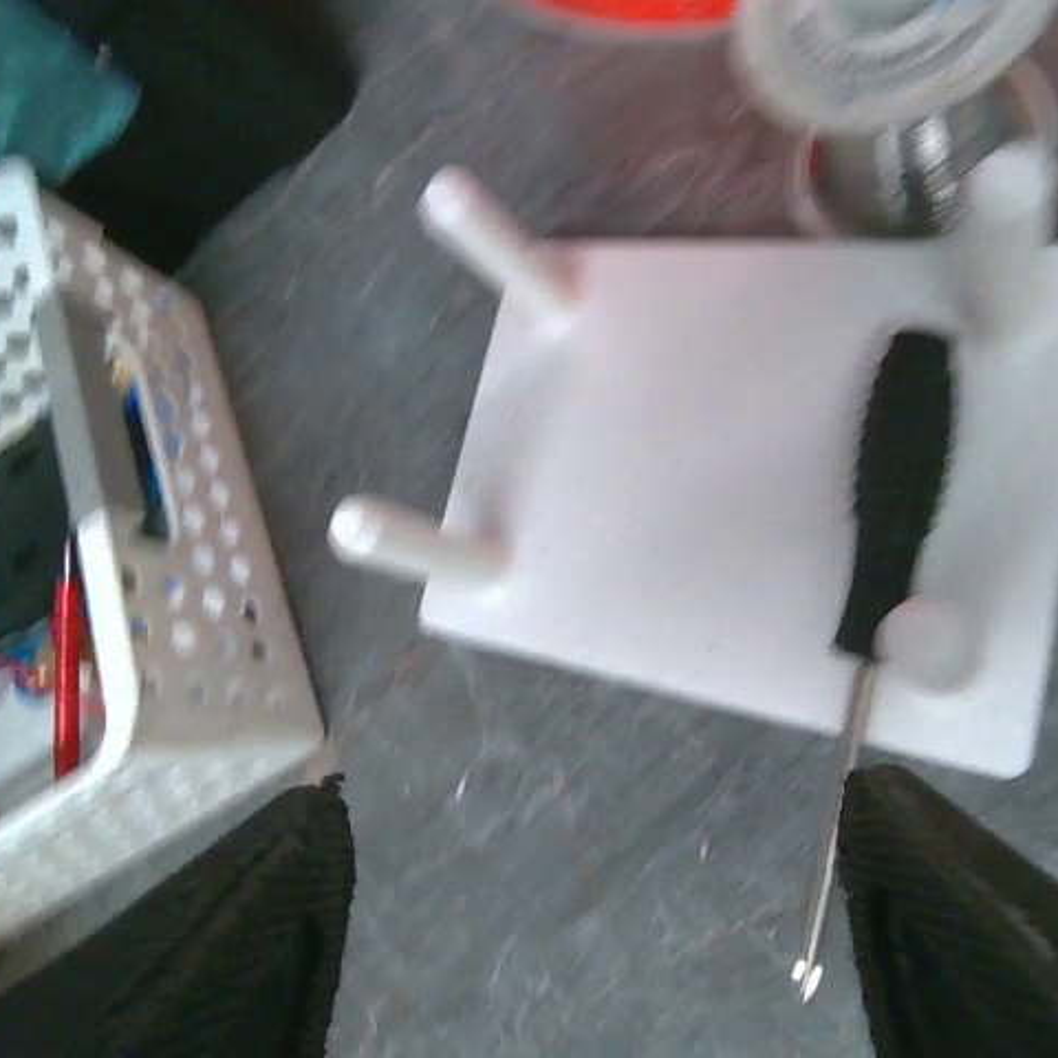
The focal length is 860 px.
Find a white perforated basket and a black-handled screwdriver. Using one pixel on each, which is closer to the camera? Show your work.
White perforated basket: pixel (210, 704), depth: about 22.6 cm
Black-handled screwdriver: pixel (907, 439), depth: about 18.0 cm
Depths: 18.0 < 22.6
Closer to the camera: black-handled screwdriver
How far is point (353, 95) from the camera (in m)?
0.329
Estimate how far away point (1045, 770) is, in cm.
18.5
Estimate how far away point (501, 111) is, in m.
0.296
